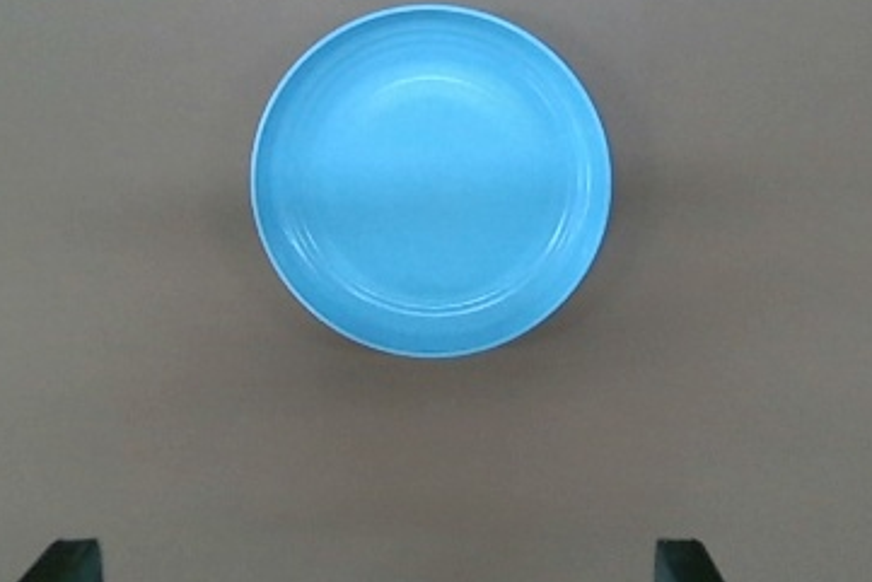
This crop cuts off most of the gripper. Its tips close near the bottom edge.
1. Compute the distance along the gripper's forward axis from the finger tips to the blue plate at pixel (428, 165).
368 mm
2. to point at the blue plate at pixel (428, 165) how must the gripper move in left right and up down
3 mm right; 53 mm up
